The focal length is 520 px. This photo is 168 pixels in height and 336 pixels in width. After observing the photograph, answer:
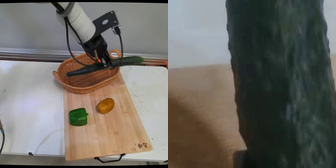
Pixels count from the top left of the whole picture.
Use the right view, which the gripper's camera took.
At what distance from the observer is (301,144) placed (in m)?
0.146

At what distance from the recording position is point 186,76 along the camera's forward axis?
40.2cm

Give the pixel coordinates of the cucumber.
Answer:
(282, 84)

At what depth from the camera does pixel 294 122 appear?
14.6 centimetres

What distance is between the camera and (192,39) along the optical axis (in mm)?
434

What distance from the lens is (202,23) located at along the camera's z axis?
1.440 feet
